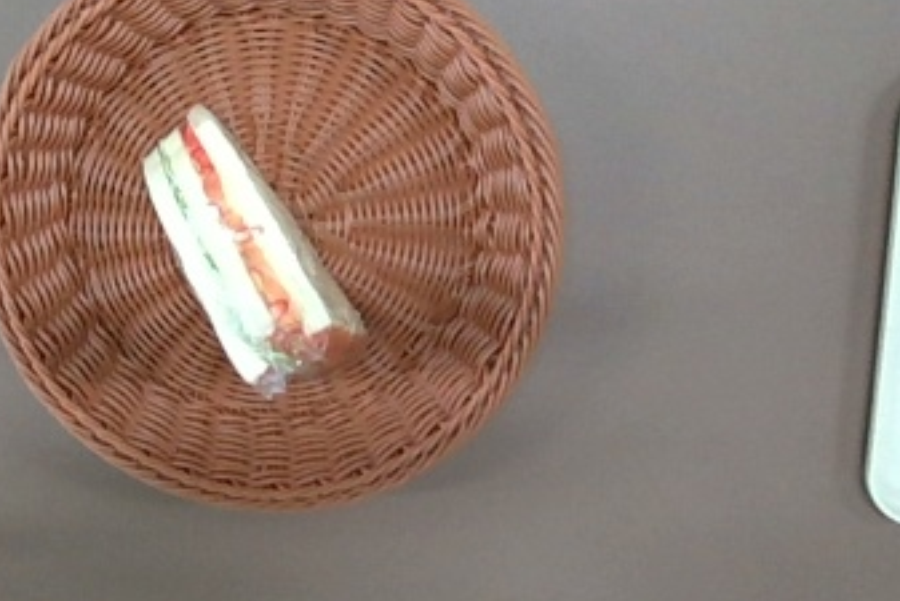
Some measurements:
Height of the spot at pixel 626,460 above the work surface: 0 inches
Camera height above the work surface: 22 inches
